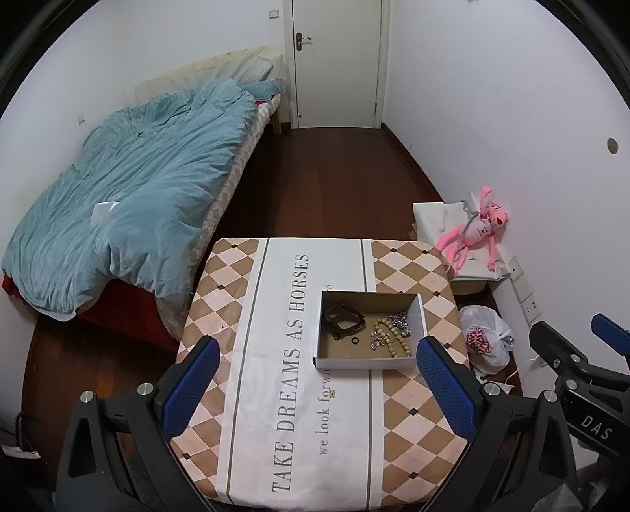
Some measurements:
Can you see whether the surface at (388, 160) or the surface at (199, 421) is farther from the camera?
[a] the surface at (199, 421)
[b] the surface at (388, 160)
b
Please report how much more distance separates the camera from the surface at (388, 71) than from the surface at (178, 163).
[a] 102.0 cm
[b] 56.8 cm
a
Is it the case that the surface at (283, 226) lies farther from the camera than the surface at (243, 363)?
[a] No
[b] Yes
b
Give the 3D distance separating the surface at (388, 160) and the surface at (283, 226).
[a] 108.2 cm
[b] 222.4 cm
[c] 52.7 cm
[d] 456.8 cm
a
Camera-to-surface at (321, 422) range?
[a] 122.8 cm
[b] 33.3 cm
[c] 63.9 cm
b
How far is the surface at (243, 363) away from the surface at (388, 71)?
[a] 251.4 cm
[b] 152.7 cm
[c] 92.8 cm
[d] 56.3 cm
a
